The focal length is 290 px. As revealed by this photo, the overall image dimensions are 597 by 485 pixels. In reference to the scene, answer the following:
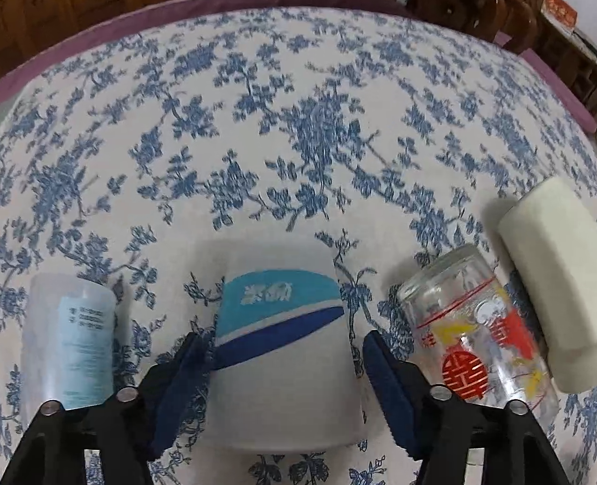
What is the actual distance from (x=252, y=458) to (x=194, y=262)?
118 millimetres

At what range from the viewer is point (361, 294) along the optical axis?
16.4cm

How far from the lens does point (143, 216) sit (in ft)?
0.573

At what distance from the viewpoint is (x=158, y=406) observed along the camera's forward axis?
0.062m

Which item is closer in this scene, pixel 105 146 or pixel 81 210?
pixel 81 210

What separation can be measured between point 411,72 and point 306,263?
289 mm

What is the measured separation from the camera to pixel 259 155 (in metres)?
0.200

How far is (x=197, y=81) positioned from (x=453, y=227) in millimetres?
259

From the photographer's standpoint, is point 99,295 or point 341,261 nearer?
point 99,295

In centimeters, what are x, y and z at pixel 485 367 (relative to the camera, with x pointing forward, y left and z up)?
(9.9, -8.3, -5.3)

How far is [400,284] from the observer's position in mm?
168

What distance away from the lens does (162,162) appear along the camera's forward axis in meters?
0.194

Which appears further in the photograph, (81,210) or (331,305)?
(81,210)

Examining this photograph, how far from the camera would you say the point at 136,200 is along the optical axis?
0.179 metres

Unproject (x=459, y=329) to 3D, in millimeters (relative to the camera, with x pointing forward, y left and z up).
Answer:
(111, -73, -37)

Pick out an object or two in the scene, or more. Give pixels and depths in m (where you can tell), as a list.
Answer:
- paper cup [285,357]: 0.087 m
- cream-coloured flask [567,282]
- clear glass [478,338]
- translucent plastic cup [70,343]: 0.096 m

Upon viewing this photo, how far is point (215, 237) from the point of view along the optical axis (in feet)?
0.565

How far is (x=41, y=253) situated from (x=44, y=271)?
0.058 feet
